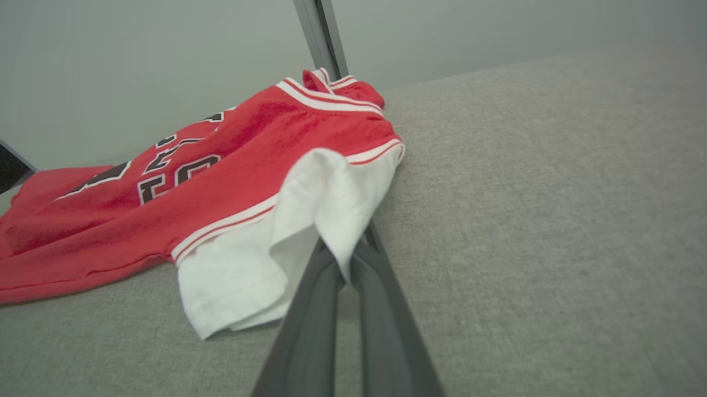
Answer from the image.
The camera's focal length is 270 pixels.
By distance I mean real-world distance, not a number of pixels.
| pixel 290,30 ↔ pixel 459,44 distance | 0.322 m |
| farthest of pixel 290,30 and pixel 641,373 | pixel 290,30 |
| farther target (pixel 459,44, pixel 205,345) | pixel 459,44 |
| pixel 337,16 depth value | 0.490 m |
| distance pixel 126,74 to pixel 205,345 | 0.711 m |
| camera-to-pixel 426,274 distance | 0.129 m |
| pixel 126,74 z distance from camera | 0.581 m |
